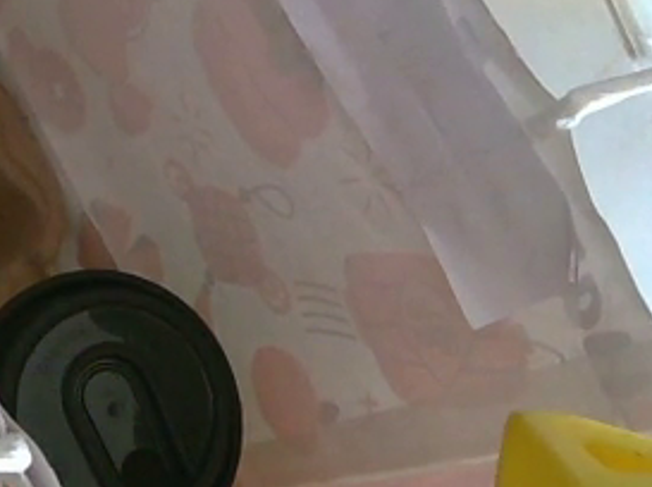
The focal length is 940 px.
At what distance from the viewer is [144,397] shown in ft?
0.960

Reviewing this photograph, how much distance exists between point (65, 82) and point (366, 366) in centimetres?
15.6

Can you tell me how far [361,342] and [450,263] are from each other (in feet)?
0.191

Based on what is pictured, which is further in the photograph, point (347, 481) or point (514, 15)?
point (514, 15)

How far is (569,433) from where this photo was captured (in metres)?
0.090

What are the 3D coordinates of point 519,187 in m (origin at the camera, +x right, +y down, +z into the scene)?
(0.042, -0.013, 0.213)

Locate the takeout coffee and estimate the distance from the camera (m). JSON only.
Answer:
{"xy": [108, 414], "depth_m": 0.286}

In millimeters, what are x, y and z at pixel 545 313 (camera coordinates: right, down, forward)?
(48, 15, 220)

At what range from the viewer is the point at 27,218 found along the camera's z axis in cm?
37.1

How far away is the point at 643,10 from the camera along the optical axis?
647 millimetres

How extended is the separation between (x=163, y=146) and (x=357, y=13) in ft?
0.373

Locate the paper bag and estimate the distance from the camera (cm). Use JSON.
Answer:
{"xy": [292, 46], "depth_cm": 24.7}

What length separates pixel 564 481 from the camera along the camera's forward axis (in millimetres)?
82

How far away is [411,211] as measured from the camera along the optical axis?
23.8 centimetres

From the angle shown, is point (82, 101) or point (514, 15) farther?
point (514, 15)

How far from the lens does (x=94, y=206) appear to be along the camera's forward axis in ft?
1.201

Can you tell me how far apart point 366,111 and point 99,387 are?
12.2cm

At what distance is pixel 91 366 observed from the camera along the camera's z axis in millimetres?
287
